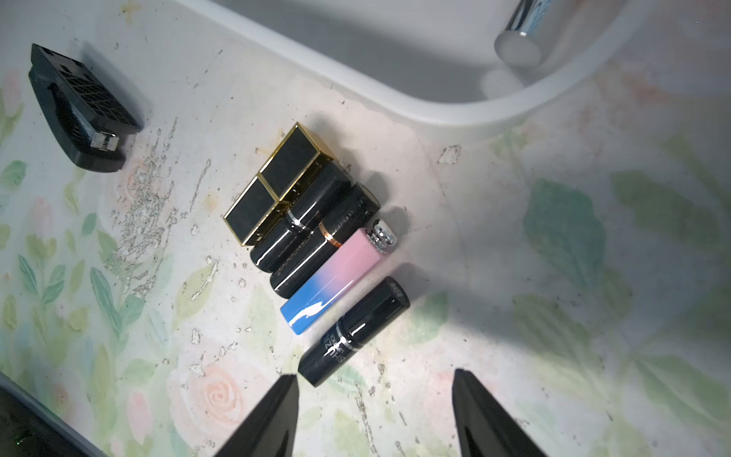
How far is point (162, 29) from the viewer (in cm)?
20.1

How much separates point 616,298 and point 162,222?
29.8 cm

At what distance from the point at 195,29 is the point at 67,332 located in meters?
0.289

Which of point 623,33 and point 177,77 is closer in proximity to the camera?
point 623,33

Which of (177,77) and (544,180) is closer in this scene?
(544,180)

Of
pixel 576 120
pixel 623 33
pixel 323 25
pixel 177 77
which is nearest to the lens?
pixel 623 33

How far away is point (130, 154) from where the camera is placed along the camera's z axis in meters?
0.215

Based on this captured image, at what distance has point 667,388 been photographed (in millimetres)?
115

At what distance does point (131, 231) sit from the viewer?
218 millimetres

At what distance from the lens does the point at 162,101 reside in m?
0.203

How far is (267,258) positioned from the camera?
6.04 inches

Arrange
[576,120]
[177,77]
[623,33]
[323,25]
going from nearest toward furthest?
[623,33], [576,120], [323,25], [177,77]

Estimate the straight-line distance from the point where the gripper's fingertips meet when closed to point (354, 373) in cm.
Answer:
7.2

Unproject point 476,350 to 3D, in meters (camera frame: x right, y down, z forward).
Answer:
(0.058, 0.057, 0.139)

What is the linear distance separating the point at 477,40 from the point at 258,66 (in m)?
0.139

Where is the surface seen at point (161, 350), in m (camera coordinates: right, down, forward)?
(-0.172, 0.087, 0.212)

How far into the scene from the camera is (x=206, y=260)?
0.636 feet

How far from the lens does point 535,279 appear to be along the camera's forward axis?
0.426ft

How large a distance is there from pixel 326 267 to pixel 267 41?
9.7 cm

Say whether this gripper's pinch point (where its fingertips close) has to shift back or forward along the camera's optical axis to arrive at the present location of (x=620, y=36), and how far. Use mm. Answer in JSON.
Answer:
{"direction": "back", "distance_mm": 31}

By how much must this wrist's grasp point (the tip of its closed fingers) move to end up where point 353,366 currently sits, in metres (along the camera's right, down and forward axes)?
(-0.010, 0.025, 0.066)

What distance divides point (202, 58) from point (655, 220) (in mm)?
287

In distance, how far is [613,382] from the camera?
4.78 inches

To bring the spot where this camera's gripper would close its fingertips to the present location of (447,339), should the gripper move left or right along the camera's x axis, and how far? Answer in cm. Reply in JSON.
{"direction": "right", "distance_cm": 4.3}

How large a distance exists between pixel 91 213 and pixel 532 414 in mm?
367

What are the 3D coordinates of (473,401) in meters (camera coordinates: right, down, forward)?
(0.031, 0.046, 0.076)

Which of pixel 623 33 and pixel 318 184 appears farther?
pixel 318 184
